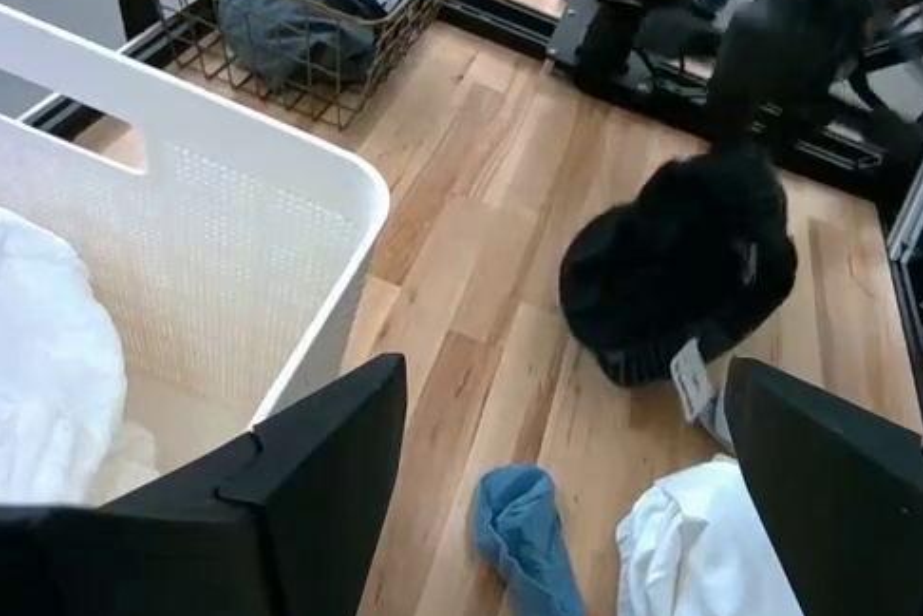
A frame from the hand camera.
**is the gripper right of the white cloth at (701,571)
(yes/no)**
No.

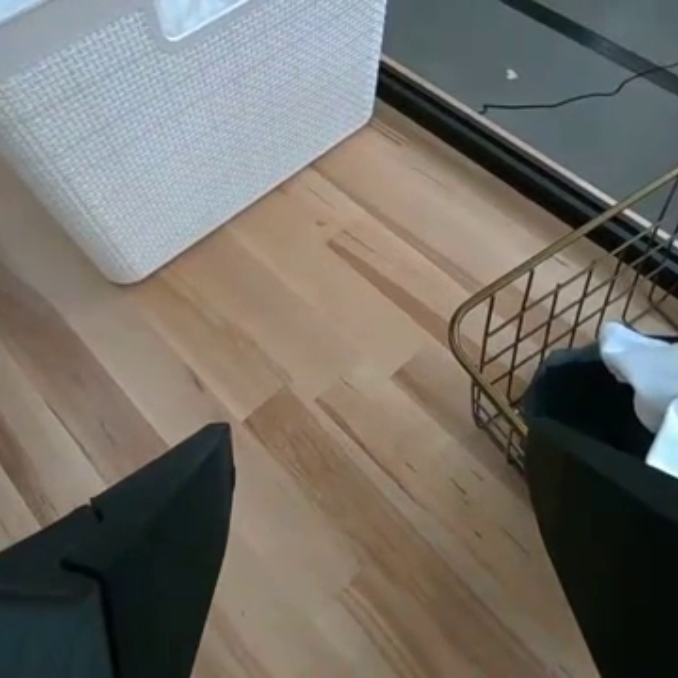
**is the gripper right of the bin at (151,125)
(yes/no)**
Yes.

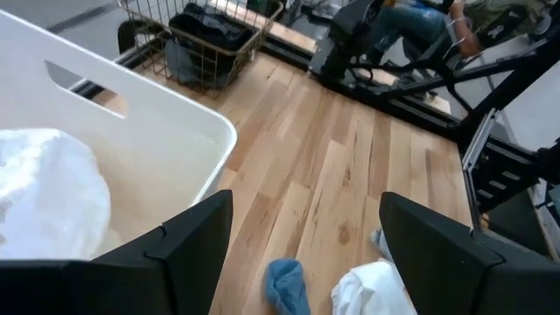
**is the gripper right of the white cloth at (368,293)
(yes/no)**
No.

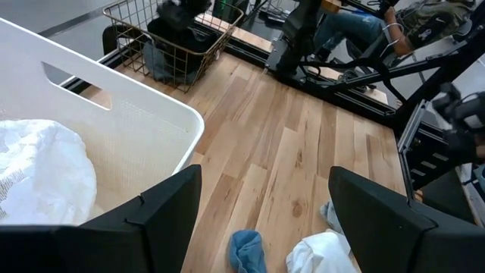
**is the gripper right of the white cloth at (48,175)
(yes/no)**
Yes.

